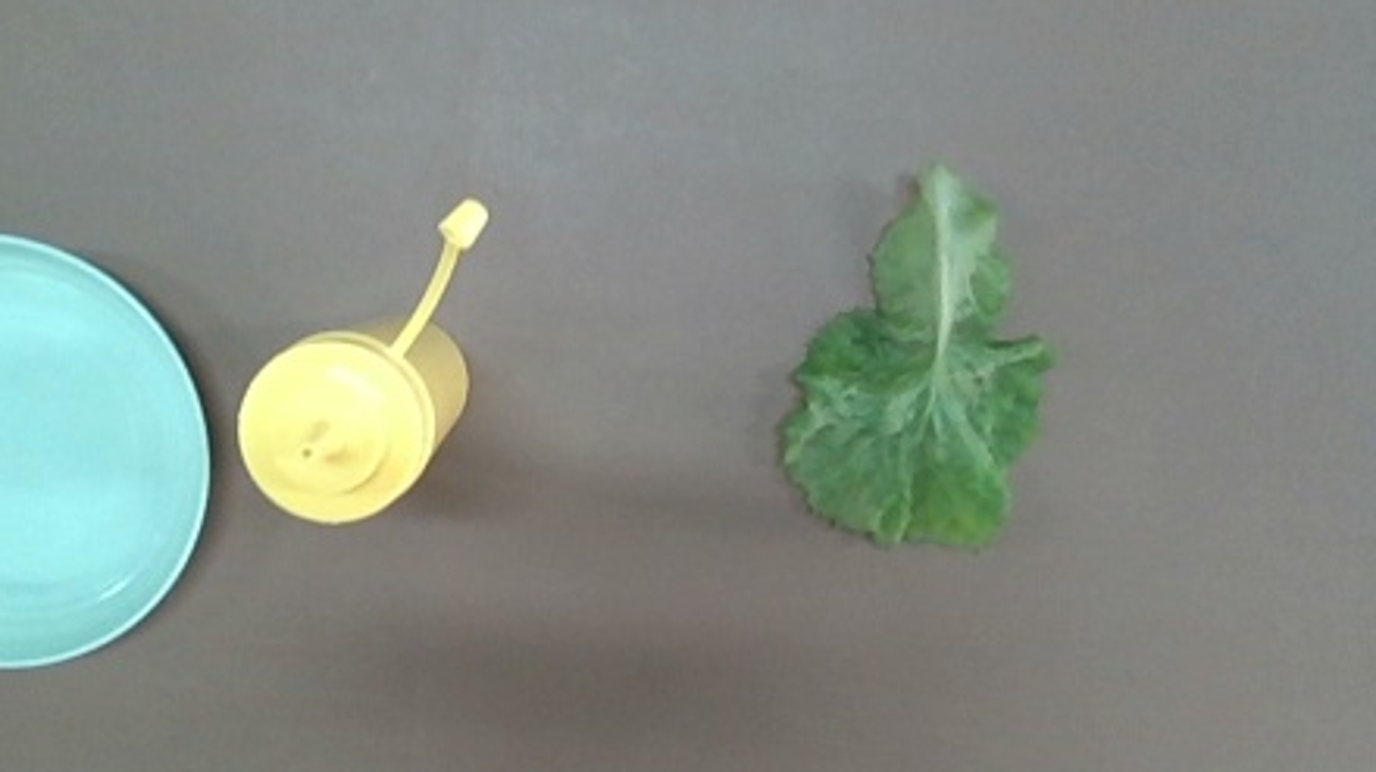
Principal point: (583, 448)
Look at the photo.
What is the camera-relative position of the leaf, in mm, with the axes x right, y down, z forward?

(149, -13, 550)

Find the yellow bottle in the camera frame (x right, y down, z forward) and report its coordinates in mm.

(-78, -9, 391)

